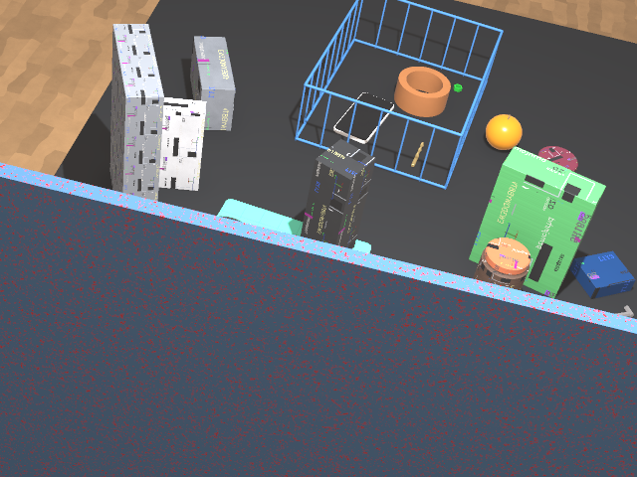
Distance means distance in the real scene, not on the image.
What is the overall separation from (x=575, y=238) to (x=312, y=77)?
585 millimetres

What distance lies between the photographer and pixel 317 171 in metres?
1.68

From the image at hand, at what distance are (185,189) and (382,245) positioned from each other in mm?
363

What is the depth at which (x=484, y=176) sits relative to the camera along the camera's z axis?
2032mm

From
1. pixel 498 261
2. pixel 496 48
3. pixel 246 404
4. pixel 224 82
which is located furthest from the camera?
pixel 496 48

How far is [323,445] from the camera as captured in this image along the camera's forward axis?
4.129 ft

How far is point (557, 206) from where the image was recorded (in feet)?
5.59

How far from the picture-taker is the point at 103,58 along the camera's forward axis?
3.22 meters

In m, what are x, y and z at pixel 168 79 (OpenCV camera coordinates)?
(-0.298, -0.315, 2.101)

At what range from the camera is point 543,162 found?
1725mm

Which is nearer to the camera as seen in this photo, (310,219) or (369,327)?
(369,327)

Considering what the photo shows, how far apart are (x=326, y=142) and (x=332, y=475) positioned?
878 millimetres

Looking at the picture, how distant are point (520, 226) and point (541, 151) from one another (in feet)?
0.76

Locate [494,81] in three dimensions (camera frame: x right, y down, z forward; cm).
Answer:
(37.7, -33.7, 227.0)

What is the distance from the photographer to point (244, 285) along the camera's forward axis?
1.10m

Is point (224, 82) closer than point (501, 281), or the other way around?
point (501, 281)

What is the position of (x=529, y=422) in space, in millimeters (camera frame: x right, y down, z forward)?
(231, 202, 1159)

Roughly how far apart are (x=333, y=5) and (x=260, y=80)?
0.36 meters

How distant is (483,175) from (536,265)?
0.978 ft

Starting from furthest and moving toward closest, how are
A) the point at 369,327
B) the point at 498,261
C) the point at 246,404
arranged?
the point at 498,261 > the point at 246,404 > the point at 369,327

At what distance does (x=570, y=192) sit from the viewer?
66.12 inches

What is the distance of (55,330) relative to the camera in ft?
3.97

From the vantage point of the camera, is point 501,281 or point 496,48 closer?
point 501,281
